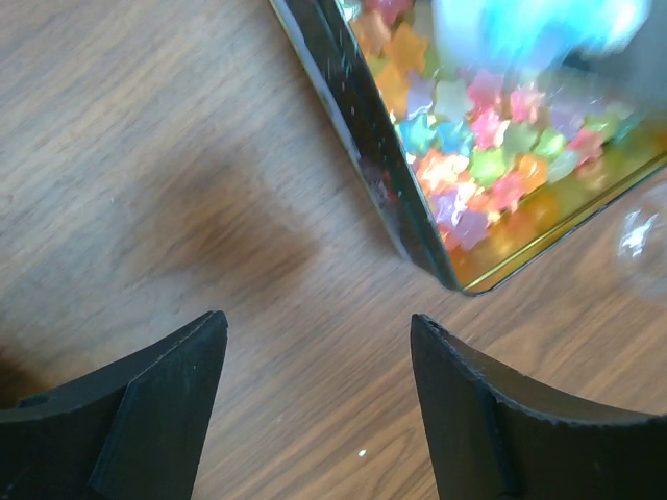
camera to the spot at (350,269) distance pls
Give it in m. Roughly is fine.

0.21 m

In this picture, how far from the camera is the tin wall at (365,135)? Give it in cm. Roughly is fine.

16 cm

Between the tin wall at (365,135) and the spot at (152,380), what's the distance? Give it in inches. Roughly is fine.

5 in

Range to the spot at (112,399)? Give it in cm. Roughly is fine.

7 cm

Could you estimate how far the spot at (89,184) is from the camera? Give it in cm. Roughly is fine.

16 cm

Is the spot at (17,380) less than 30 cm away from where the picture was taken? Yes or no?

yes

